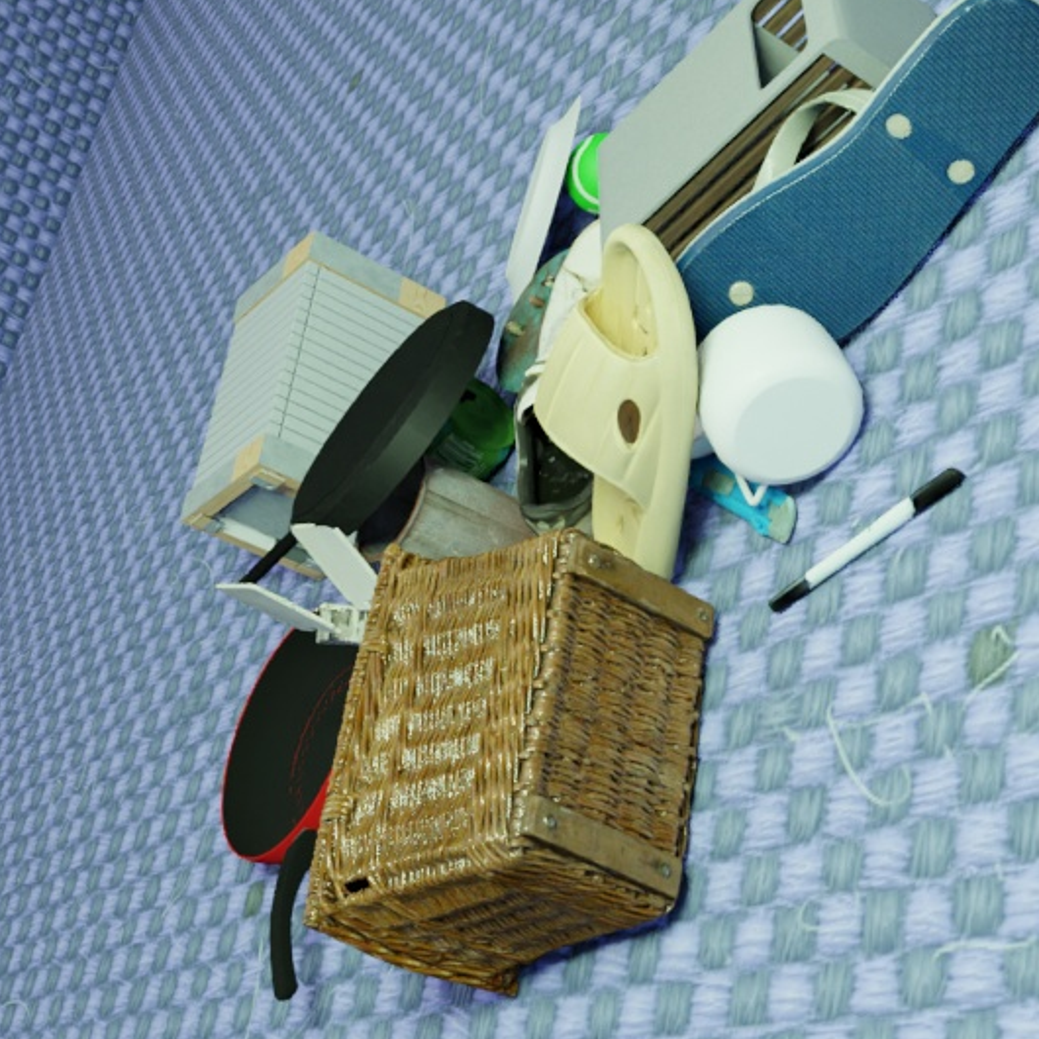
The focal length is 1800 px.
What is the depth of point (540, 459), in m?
1.181
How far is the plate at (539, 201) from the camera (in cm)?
147.0
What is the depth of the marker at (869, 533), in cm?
101.0
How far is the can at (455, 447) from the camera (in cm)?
144.0
